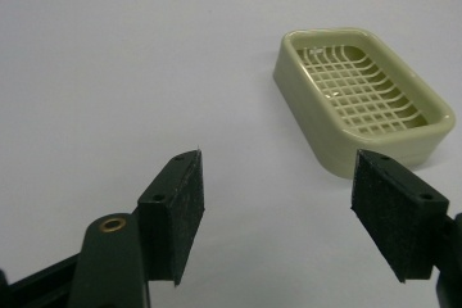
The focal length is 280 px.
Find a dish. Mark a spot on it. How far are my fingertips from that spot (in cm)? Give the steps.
Where the fingertips would meet: pixel (274, 172), depth ≈ 11.4 cm
Dish: pixel (363, 96), depth ≈ 20.2 cm
Ahead = object depth − fingertip depth = 20.2 − 11.4 = 8.8 cm
Right of the fingertips ≈ 7.3 cm
Down from the fingertips ≈ -4.9 cm
Straight-line distance = √(ahead² + right² + down²) = √(8.8² + 7.3² + (-4.9)²) = 12.4 cm
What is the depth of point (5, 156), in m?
0.163
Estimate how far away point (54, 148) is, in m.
0.169
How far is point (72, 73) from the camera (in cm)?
21.4
